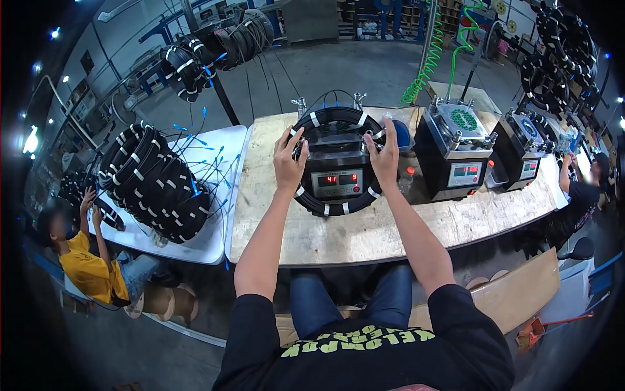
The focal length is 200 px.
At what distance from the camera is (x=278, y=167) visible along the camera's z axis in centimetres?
49.3

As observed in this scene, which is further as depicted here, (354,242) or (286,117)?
(286,117)

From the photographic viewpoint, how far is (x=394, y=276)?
2.135 feet

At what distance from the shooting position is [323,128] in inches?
21.08

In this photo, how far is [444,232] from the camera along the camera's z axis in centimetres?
62.1

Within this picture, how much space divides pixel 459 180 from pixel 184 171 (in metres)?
1.00

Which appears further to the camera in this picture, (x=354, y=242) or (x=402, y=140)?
(x=402, y=140)

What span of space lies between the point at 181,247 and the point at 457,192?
1.19m

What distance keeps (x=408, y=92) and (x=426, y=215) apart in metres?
0.63

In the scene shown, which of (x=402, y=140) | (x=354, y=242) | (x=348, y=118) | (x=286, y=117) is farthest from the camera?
(x=286, y=117)

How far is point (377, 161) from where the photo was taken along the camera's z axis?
490 mm

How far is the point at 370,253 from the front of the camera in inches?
24.41

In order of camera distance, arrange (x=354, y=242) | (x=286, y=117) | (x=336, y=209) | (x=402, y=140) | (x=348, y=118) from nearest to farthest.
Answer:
(x=348, y=118)
(x=336, y=209)
(x=354, y=242)
(x=402, y=140)
(x=286, y=117)

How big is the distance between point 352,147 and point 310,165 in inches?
5.23

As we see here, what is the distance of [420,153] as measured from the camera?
72.9cm

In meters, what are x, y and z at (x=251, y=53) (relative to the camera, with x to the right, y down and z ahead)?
(-0.382, -0.661, 0.825)

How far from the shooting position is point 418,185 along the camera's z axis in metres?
0.73

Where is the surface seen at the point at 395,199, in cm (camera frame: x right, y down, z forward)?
(16.6, 4.1, 45.6)

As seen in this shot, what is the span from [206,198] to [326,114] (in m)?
0.63

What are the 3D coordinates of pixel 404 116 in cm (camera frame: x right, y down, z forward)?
(32.7, -27.2, 75.4)

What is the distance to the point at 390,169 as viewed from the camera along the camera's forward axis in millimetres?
483

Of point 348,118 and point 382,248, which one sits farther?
point 382,248

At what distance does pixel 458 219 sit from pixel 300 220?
60.3 cm
